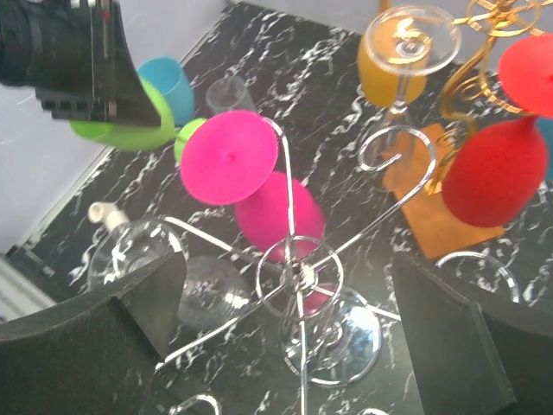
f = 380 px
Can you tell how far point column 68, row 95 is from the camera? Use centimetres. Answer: Approx. 30.3 centimetres.
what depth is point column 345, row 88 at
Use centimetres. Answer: Approx. 71.2 centimetres.
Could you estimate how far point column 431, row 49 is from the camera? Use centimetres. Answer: Approx. 27.6 centimetres.
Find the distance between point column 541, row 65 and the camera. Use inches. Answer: Approx. 9.8 inches.
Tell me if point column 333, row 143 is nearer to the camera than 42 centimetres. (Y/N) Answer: N.
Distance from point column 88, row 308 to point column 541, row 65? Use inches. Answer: Approx. 11.9 inches.
